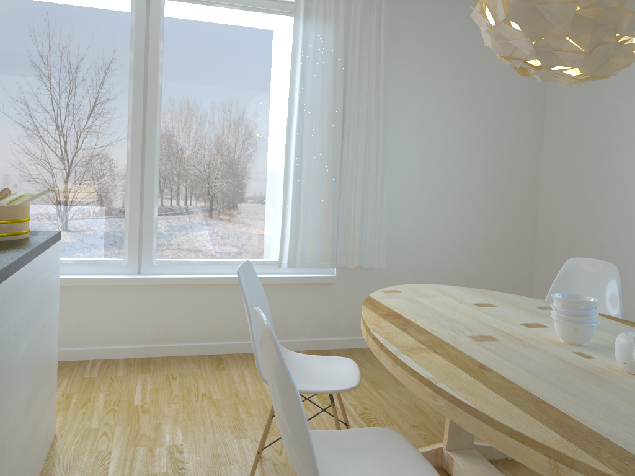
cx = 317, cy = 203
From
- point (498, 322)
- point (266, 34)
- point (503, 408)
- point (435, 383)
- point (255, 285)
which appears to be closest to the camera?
point (503, 408)

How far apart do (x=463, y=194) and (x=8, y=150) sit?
318 cm

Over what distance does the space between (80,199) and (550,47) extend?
3.00m

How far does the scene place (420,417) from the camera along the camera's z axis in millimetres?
2926

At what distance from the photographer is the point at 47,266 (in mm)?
2226

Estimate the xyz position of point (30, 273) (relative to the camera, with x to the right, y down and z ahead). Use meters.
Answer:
(-1.00, 0.25, 1.92)

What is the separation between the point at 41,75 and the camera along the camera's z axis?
346 cm

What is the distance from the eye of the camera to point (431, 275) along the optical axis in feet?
13.8

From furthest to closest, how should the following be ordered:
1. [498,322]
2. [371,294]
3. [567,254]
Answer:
[567,254], [371,294], [498,322]

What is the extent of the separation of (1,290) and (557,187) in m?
3.87

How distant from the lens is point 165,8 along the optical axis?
364cm

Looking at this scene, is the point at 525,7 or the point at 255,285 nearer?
the point at 525,7

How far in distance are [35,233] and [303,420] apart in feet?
5.44

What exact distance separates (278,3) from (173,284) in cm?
206

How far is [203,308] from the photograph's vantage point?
374 cm

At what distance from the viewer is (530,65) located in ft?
5.62

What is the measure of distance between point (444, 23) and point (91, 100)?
8.44 feet

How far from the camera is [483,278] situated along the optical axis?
4.34 m

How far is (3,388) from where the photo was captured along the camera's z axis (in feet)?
5.32

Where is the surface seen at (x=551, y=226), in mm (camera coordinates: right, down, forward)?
(1833, 181, 4298)

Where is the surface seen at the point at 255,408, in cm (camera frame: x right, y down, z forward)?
(-33, 110, 294)

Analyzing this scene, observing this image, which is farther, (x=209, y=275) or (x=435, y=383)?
(x=209, y=275)

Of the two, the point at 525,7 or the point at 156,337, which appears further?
the point at 156,337
